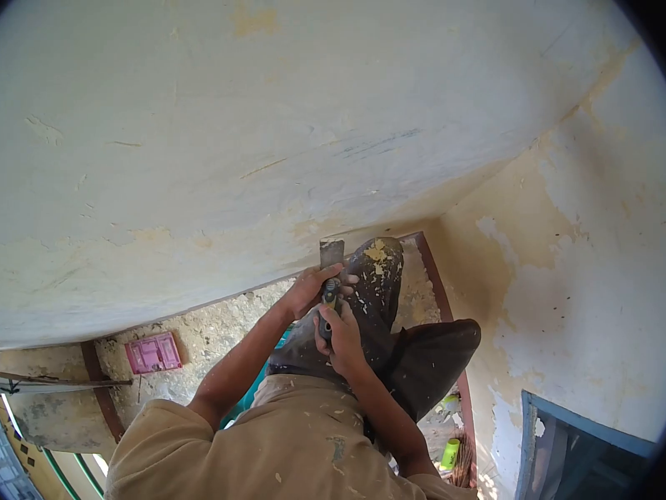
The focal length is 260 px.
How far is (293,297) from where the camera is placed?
0.402 meters

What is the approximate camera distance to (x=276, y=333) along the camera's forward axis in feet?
1.281

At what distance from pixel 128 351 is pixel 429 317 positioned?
4.585 ft

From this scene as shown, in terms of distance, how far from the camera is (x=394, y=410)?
0.349m

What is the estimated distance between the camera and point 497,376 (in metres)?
0.591

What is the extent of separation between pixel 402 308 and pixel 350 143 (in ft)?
2.908

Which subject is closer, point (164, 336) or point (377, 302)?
point (377, 302)

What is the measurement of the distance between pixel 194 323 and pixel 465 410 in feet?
4.079

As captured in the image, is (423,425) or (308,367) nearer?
(308,367)

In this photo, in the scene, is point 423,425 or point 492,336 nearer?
point 492,336

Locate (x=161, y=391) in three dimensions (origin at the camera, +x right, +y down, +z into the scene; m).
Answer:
(-0.790, 0.669, 0.865)

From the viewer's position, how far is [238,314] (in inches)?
37.83

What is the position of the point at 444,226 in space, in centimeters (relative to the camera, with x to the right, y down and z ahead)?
(34.6, -7.2, 73.8)

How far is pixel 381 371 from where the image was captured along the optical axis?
0.469m

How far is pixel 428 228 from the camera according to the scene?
85.7cm

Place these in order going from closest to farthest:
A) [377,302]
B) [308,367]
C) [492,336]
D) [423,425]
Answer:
[308,367] → [377,302] → [492,336] → [423,425]

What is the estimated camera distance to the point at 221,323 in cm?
94.1

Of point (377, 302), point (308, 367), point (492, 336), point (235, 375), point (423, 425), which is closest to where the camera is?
point (235, 375)

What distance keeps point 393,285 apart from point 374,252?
0.289 feet

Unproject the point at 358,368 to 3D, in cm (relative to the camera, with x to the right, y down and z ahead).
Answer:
(4.0, 17.3, 34.6)

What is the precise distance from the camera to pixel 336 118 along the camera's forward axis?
15.6cm

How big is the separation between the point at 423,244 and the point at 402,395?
2.061ft

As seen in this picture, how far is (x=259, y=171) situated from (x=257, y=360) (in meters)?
0.308
